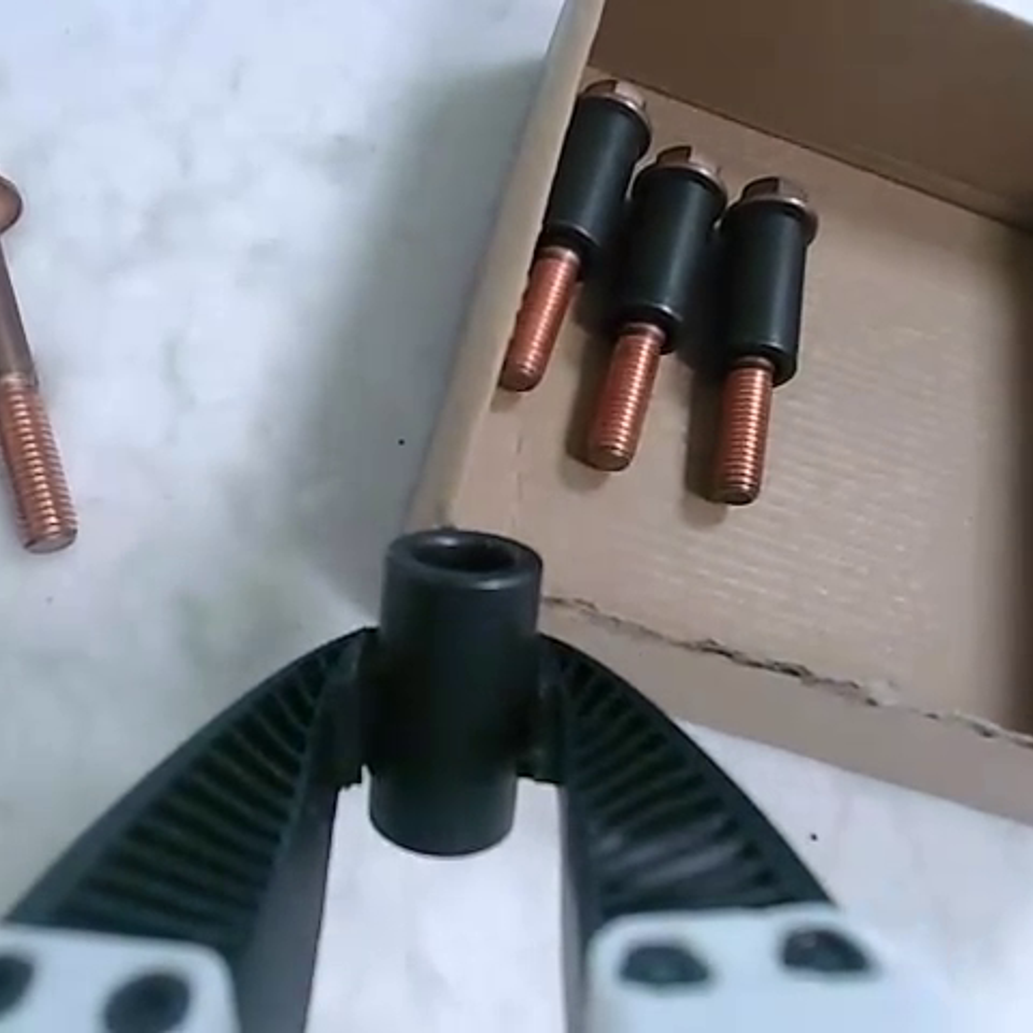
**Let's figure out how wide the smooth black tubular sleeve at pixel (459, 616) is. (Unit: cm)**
About 2.0 cm across.

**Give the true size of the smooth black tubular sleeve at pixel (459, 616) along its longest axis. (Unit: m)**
It's about 0.042 m long.

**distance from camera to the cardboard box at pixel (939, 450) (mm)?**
It's roughly 215 mm from the lens.

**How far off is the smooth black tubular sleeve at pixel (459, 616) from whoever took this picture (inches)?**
Roughly 4.5 in.

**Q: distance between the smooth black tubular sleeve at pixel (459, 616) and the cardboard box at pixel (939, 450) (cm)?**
I get 14.7 cm.

